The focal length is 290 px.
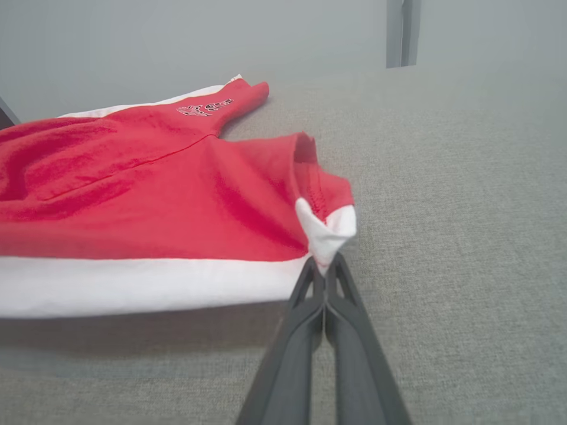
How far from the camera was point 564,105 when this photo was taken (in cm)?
23.3

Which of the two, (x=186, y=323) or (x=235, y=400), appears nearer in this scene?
(x=235, y=400)

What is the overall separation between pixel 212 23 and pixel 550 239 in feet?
2.310

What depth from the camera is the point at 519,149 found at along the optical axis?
0.195 meters

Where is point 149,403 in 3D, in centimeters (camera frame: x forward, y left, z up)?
(12.9, 5.9, -8.5)

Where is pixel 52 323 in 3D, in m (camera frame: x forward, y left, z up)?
(0.169, 0.127, -0.062)

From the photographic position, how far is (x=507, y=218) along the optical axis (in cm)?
15.2

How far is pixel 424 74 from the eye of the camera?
0.340 metres

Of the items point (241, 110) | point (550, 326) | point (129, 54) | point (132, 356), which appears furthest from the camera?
point (129, 54)

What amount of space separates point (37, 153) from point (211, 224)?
0.199 metres

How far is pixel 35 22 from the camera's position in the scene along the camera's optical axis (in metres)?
0.675

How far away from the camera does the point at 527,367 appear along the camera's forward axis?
0.101 m

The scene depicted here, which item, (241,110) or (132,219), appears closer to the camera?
(132,219)

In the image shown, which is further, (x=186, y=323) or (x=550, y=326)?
(x=186, y=323)

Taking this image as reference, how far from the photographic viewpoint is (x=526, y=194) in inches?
6.39

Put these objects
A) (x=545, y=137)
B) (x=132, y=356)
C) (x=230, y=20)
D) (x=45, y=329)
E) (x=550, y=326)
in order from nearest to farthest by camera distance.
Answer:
1. (x=550, y=326)
2. (x=132, y=356)
3. (x=45, y=329)
4. (x=545, y=137)
5. (x=230, y=20)

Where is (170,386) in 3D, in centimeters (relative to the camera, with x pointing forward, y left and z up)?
(13.2, 5.1, -7.9)

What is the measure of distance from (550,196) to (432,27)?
0.593 m

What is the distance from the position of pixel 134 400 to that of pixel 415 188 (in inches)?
7.50

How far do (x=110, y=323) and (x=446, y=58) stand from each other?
29.76 inches

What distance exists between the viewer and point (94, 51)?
70.4 centimetres

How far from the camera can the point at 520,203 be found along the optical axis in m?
0.158

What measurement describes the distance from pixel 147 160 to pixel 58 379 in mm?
166
